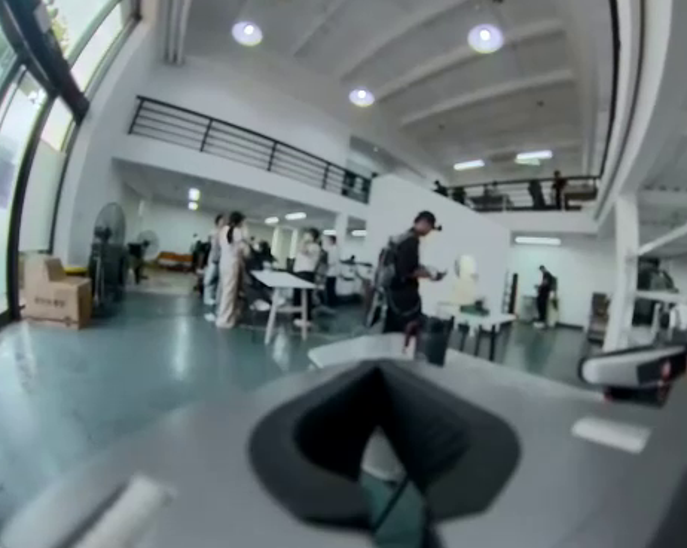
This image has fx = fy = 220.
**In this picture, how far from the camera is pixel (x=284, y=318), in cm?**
Its depth is about 357.0 centimetres.

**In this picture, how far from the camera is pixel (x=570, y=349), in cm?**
Its depth is about 264.7 centimetres.

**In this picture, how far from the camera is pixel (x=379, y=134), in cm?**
Its depth is about 598.0 centimetres.

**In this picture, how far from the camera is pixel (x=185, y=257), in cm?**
Its depth is about 666.4 centimetres.

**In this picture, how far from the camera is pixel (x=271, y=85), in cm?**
Its depth is about 401.3 centimetres.

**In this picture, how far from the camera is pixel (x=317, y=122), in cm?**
Its depth is about 488.9 centimetres.

